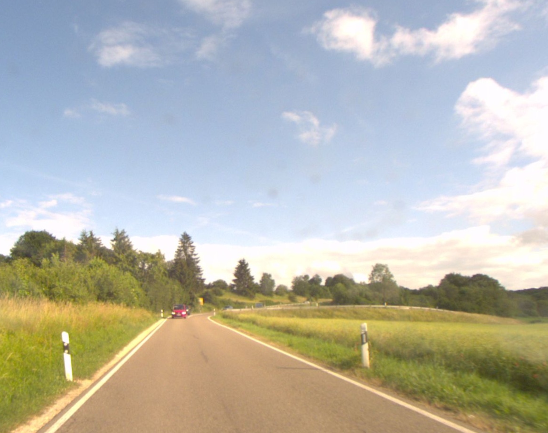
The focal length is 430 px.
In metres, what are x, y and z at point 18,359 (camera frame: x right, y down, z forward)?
(-5.98, 3.21, 8.69)

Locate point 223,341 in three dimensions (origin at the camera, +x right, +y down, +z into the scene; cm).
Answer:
(-223, 542, 1833)

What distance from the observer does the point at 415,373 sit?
9.19 metres

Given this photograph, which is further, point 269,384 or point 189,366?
point 189,366

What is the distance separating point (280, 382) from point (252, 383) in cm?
64

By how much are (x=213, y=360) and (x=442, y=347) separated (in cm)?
591

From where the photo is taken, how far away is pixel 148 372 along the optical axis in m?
9.92

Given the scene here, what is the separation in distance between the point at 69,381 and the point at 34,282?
15.2 m

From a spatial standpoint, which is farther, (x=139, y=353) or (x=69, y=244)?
(x=69, y=244)

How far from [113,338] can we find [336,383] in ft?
40.9

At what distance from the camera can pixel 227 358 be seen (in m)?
12.8

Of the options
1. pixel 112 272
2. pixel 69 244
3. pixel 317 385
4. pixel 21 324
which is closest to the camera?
pixel 317 385

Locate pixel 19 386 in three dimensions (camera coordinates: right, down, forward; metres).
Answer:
(-5.02, 3.23, 7.22)

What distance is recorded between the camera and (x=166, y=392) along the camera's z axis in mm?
7581

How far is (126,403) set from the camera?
6.64 metres

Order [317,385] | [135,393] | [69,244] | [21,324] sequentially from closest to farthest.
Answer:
[135,393] < [317,385] < [21,324] < [69,244]

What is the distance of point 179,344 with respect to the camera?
57.3ft

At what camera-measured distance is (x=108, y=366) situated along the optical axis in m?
10.9

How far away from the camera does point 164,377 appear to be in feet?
30.8

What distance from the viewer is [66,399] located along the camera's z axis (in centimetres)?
690

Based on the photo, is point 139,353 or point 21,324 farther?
point 139,353

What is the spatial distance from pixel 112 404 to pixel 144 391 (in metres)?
1.11

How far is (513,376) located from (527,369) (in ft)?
2.23
